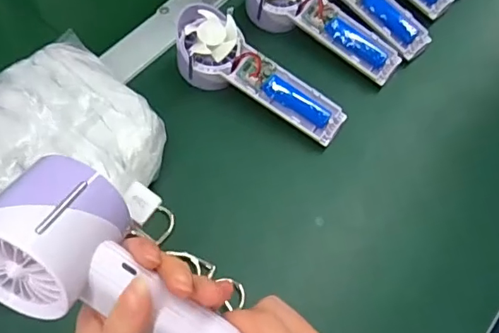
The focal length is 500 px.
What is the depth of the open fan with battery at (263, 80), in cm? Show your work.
Opposite edges: (179, 16), (327, 146)
Physical size ≈ 18.7 cm
Size in the image = √((327 - 179)² + (146 - 16)²) = 197 px
Depth = focal length · physical size / size in the image = 500 · 18.7 / 197 = 47.5 cm
